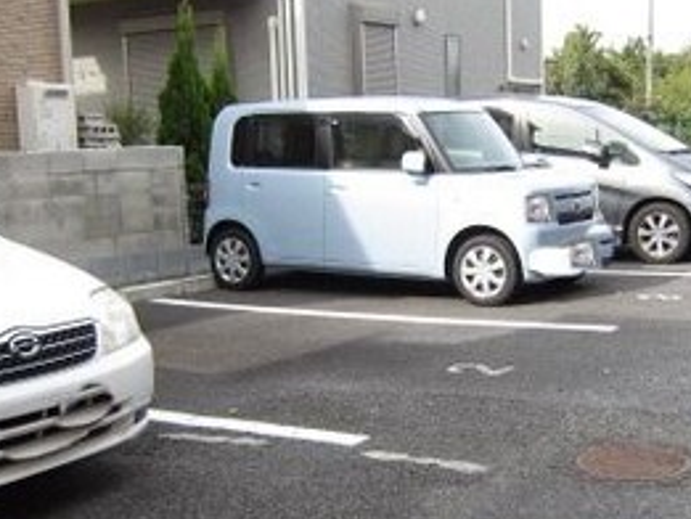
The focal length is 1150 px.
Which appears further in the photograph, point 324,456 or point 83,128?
point 83,128

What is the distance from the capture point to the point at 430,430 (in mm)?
5796

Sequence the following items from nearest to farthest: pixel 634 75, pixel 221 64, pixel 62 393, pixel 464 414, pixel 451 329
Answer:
1. pixel 62 393
2. pixel 464 414
3. pixel 451 329
4. pixel 221 64
5. pixel 634 75

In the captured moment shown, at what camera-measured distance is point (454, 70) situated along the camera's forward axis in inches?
807

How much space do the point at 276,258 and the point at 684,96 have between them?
1764 inches

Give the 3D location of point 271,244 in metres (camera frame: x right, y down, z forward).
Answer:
(-0.67, -0.13, 10.69)

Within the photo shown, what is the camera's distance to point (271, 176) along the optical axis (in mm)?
10625

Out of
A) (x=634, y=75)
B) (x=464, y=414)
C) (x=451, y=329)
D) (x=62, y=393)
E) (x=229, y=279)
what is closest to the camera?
(x=62, y=393)

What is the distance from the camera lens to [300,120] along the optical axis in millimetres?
10436

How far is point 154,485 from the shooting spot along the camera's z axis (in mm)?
5152

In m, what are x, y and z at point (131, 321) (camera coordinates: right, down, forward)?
(-0.95, 0.28, 5.24)

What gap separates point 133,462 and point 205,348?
2702mm

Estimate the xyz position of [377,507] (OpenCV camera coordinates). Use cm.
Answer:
(13, 102, 472)

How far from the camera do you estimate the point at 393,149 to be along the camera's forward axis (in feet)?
32.7

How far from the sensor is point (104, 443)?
4874mm

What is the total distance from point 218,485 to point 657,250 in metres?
7.94

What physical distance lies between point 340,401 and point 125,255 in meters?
5.73

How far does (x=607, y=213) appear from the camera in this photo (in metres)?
12.2

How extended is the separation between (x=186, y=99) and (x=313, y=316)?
6181mm

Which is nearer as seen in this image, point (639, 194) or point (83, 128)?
point (639, 194)

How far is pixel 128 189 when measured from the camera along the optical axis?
38.6 feet

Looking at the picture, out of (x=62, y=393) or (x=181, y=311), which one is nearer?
(x=62, y=393)

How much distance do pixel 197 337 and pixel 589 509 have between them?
15.0 ft
